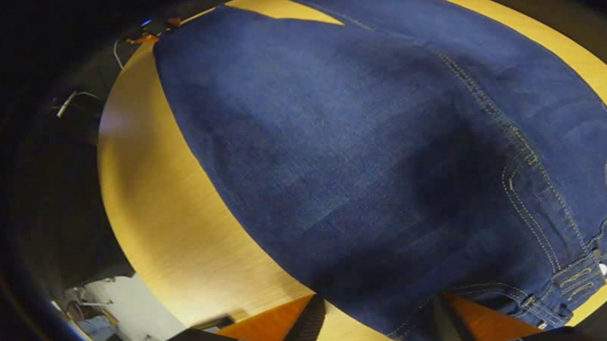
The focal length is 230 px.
[request] Of pixel column 243, row 196 and the jeans at column 375, row 153, which sits deeper in the scene?
[reply] pixel column 243, row 196
[request] Can you tell how far pixel column 336, row 223 is from the camera in centimetres? Just the number.
[reply] 12.1
[request] how far away is pixel column 244, row 204 from the camera in this shot
Measure in centimetres. Just the number.
[reply] 13.6
[request] For pixel column 366, row 204 and pixel column 223, row 262, which is farther from the camera?
[reply] pixel column 223, row 262
